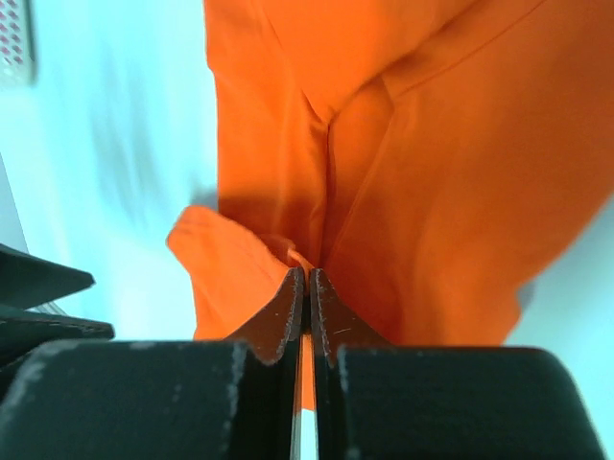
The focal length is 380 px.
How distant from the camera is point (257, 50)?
202 mm

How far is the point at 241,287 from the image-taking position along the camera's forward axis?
260mm

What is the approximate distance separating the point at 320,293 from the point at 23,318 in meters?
0.226

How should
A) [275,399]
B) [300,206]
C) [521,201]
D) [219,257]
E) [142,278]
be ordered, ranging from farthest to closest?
[142,278], [219,257], [300,206], [521,201], [275,399]

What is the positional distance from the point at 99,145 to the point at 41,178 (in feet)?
0.656

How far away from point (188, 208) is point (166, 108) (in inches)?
3.31

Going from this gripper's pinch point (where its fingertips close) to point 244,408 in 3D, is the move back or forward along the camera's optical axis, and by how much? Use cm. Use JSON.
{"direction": "back", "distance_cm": 11.2}

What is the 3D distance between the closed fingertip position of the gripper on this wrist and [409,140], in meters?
0.079

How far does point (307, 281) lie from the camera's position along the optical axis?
0.132 meters

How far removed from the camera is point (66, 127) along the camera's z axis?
41.3cm

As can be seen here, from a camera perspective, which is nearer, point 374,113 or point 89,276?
point 374,113

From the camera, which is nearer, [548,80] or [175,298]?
[548,80]

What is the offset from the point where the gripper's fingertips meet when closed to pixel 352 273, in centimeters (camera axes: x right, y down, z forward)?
(2.5, 0.7, 6.9)

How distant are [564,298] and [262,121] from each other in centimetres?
18.4

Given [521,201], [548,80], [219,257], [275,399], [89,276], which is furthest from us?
[89,276]

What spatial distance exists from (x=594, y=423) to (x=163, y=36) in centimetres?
34.8

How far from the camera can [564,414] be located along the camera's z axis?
3.0cm

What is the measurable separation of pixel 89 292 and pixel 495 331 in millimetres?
545

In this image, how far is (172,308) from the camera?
0.397 m

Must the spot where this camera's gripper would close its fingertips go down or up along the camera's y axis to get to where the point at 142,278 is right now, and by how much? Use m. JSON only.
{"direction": "down", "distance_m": 0.034}

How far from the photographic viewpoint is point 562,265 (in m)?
0.163

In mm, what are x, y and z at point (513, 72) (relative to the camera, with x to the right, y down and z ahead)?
(73, -58, 135)

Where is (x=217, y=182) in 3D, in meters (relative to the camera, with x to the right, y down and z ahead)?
(-0.068, -0.036, 0.272)

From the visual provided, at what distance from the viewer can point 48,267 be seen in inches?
12.72

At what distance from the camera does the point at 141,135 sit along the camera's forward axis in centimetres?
32.8

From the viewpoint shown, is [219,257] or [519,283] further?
[219,257]

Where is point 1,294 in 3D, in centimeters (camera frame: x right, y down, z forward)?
(-25.9, 5.2, 30.9)
